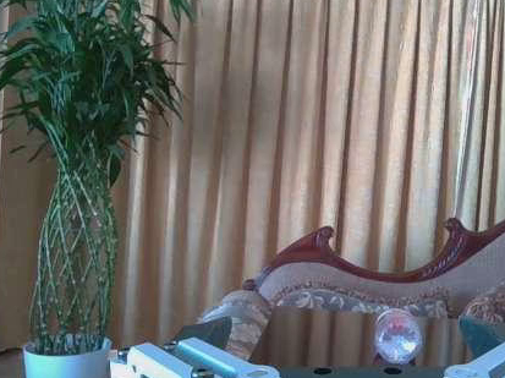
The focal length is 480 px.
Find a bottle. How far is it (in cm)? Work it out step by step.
Pixel: (396, 333)
Opposite edges: (374, 337), (422, 337)
Span in the image = 422 - 374 = 48 px
Actual span ≈ 6.4 cm
Distance from the camera = focal length * actual span / span in the image = 480 * 6.4 / 48 = 64.0 cm
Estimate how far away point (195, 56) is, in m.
2.607
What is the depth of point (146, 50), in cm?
201.3
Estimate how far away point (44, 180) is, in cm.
263.8
